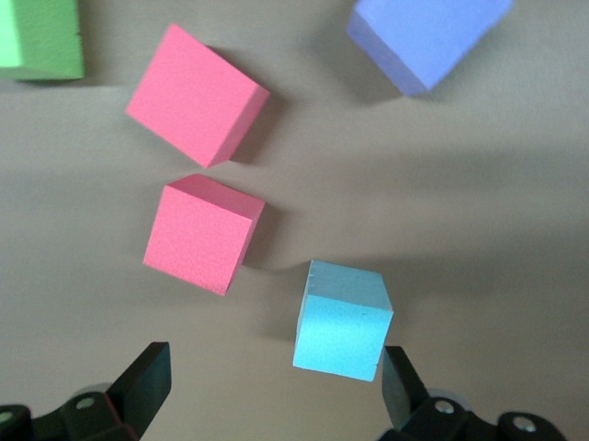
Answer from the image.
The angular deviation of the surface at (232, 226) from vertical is 88 degrees.
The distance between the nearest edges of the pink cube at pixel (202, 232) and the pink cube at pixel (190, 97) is 2 centimeters.
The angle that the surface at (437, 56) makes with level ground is 1 degree.
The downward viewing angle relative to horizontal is 75 degrees.
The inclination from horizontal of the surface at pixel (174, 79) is 0 degrees.
